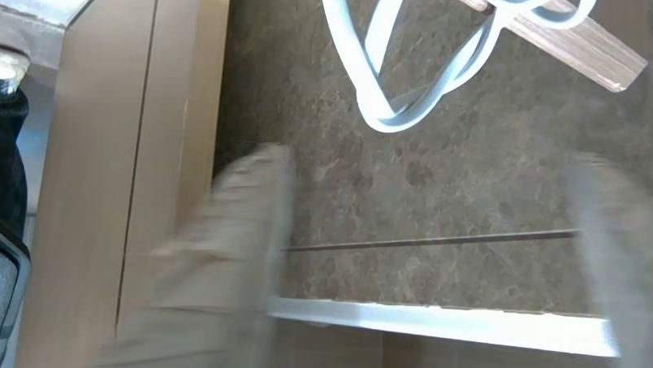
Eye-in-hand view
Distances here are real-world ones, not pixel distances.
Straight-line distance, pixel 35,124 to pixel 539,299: 160.3 cm.
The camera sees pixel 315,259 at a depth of 62.8 cm.
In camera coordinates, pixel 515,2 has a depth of 18.7 cm.
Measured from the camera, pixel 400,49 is 55.4 cm away.
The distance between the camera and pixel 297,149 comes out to 70.2 cm.
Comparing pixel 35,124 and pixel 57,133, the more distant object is pixel 35,124.
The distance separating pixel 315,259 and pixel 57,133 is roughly 90.8 cm.
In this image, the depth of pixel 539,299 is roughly 38.1 cm.
